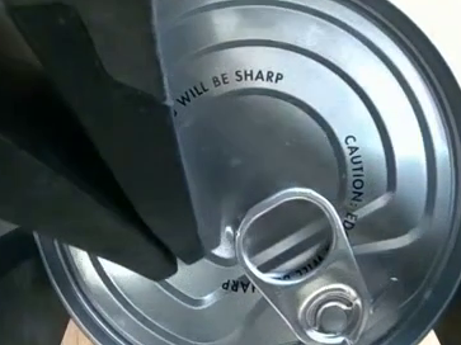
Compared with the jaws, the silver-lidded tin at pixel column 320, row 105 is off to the right.
